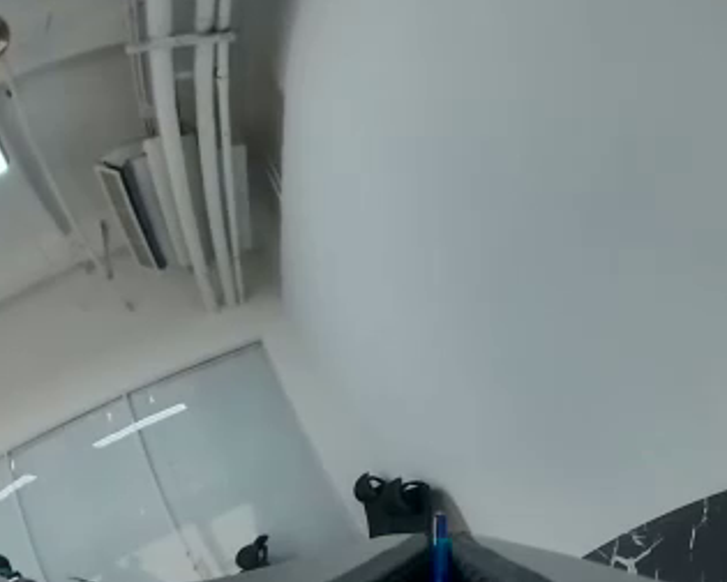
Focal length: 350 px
I'd like the distance from the camera to the spot at (721, 262). No need to be exact.
about 0.4 meters
Depth reading at the spot at (723, 469)? No need to be exact.
about 0.4 meters
What distance separates the spot at (197, 262) from the camera? No need to be exact.
about 2.7 meters
Is the spot at (518, 137) located more distant from the camera compared to the spot at (206, 363)? True or false?
false
What distance is the spot at (287, 396) from the camera at? No need to be exact.
about 2.8 meters
How far would I have to move to get from the spot at (723, 469) to the spot at (321, 460) in a straight line? No need to be exact.
about 2.6 meters
The spot at (321, 460) — depth? No need to be exact.
about 2.6 meters
The spot at (206, 363) is how far from the spot at (518, 137)? No need to be exact.
about 2.9 meters
